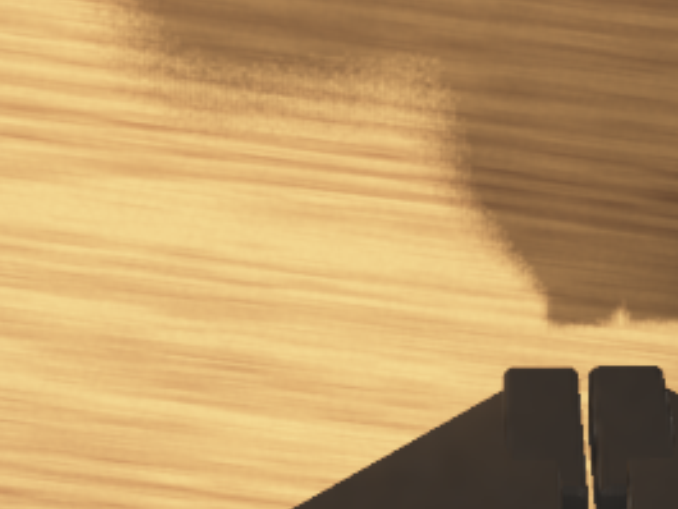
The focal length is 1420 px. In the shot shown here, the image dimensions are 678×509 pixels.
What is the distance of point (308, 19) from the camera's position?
0.13 metres

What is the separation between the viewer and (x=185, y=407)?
0.474 ft

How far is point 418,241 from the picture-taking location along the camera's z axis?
0.14 metres

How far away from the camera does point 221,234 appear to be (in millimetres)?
137
